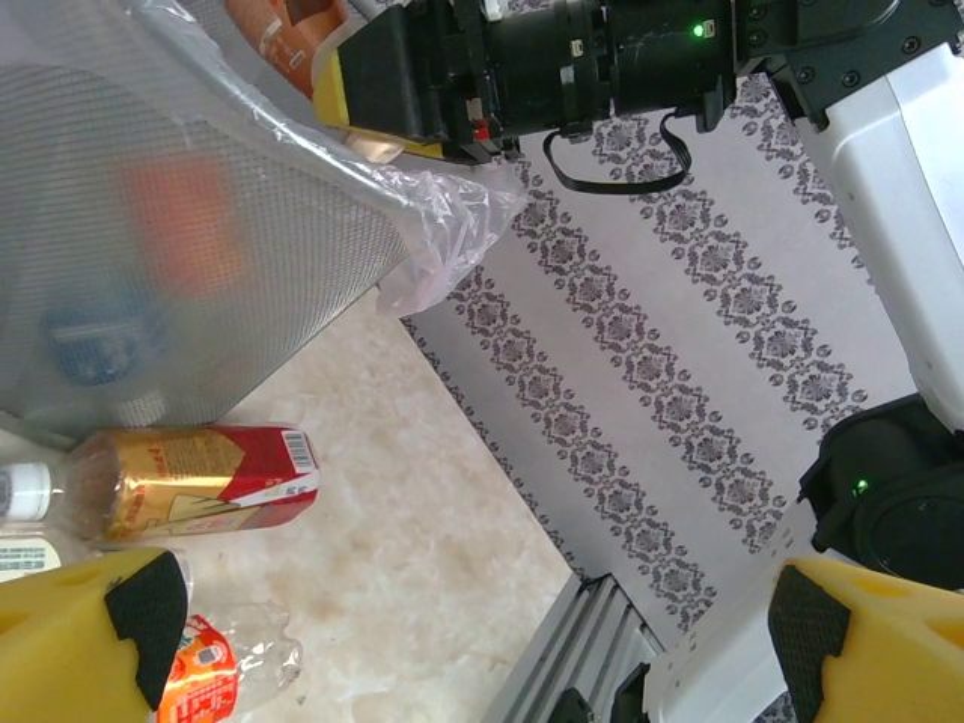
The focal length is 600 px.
Find the left/right offset of the white cap @ (24, 482) relative to the tips of the gripper. Report lengths in centimetres. -> 23.3 left
How far should the end effector advance along its axis to be level with the white cap @ (24, 482) (centimetres)? Leave out the unit. -> 17.4
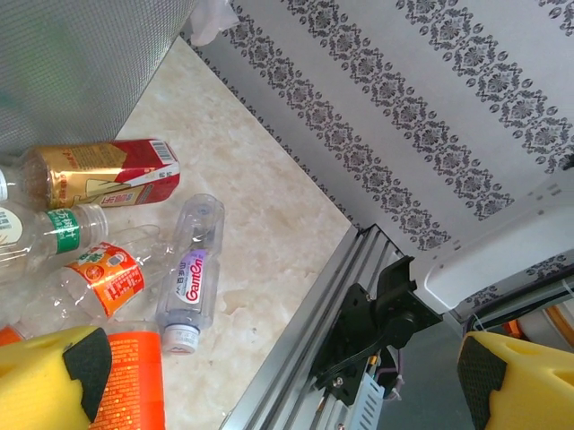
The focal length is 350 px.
Find the left/right offset of the white-labelled bottle @ (186, 306) relative to the tips of the gripper. Report lengths in centimetres. -> 9.0 left
How far should the end effector advance along its axis to be level with the white-labelled bottle @ (186, 306) (centimetres)? Leave out the unit. -> 18.7
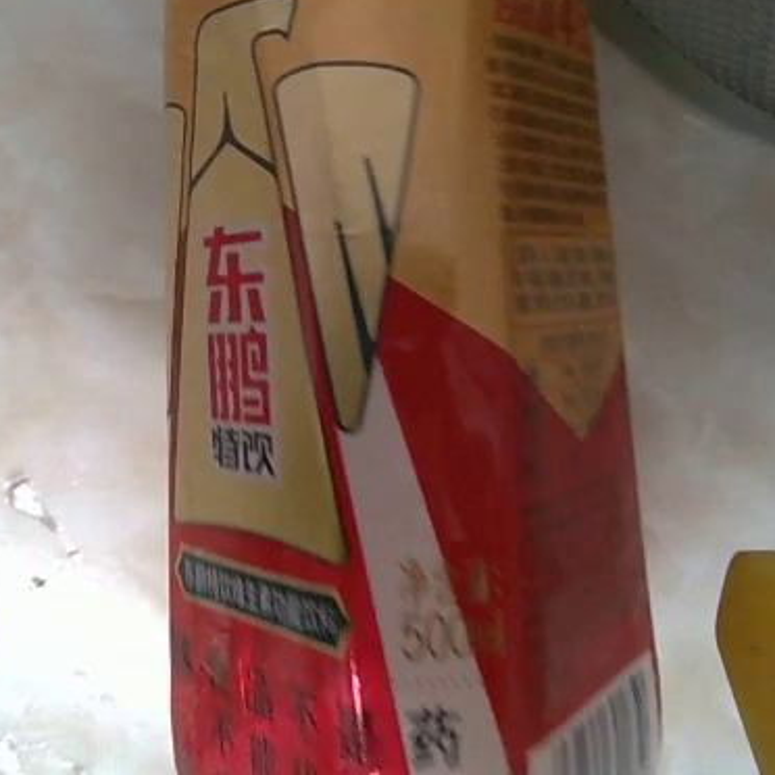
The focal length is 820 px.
Find the left/right offset of the bottle @ (407, 565) relative to the tips of the gripper. Report lengths in centimetres. -> 0.6 right
